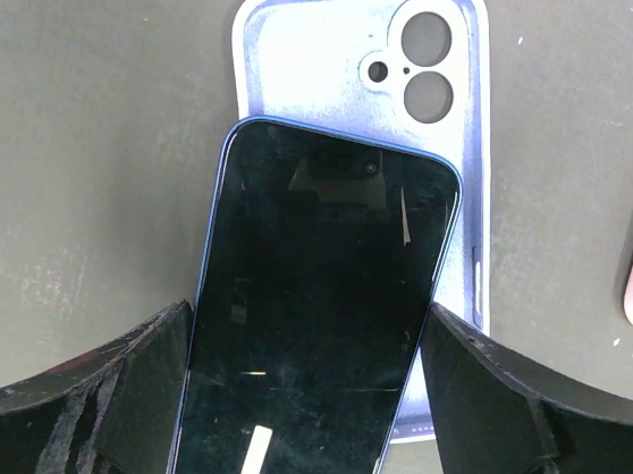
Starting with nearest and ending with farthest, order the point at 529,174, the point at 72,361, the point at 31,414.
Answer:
the point at 31,414 < the point at 72,361 < the point at 529,174

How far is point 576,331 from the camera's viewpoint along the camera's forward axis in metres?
0.17

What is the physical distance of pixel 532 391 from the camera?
7.7 cm

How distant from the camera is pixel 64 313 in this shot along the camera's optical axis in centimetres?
15.2

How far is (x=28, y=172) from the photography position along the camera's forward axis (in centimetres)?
14.3

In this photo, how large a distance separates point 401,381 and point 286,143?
8.1cm

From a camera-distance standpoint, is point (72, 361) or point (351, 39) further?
point (351, 39)

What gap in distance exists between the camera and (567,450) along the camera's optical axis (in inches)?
2.42

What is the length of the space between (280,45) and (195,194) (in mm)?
55

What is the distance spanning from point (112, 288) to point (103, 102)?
6.1 cm

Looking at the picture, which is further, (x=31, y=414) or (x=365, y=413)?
(x=365, y=413)

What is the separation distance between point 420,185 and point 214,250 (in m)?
0.06

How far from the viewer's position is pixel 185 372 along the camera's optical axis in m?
0.14

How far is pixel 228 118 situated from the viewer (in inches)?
5.67

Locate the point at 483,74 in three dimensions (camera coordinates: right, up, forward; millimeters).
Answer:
(55, 53, 146)

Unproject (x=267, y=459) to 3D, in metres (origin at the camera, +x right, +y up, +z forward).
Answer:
(-0.016, -0.073, 0.142)

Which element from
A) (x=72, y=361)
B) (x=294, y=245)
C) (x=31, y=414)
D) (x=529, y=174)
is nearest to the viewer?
(x=31, y=414)

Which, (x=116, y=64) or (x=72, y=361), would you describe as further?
(x=116, y=64)

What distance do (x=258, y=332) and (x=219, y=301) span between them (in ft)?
0.05

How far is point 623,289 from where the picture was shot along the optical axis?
0.16 m

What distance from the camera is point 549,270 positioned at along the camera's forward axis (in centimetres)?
16.0

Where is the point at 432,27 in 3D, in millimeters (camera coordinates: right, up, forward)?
(37, 67, 143)

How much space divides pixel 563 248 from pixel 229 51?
13.3cm
